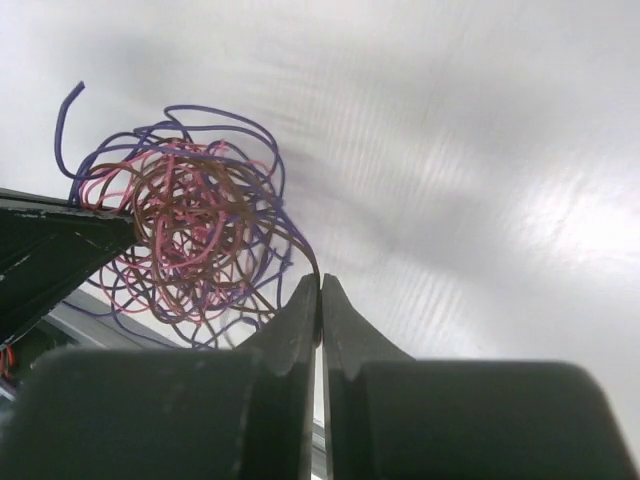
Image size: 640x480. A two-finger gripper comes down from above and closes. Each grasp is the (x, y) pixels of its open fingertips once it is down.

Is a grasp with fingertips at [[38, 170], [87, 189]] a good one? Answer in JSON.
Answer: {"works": false, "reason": "slips"}

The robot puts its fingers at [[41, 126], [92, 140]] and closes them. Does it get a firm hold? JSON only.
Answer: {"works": true}

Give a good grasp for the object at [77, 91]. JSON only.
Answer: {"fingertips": [[47, 124], [88, 132]]}

